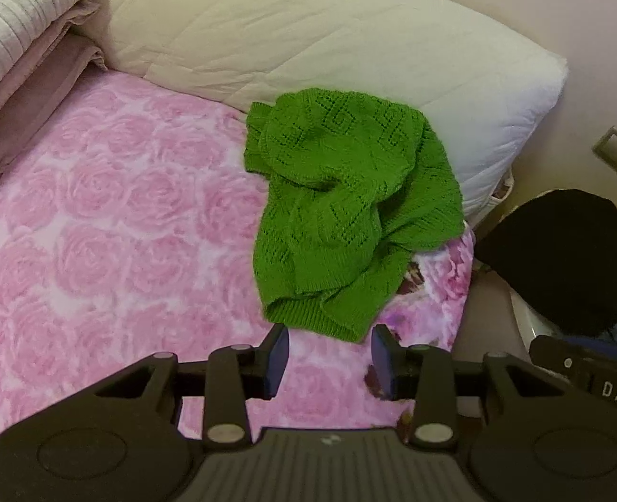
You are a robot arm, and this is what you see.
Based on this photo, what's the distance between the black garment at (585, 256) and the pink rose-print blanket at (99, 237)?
about 76.5cm

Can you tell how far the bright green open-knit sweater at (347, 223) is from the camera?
about 40.9cm

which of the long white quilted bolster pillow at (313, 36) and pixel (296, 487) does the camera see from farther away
the long white quilted bolster pillow at (313, 36)

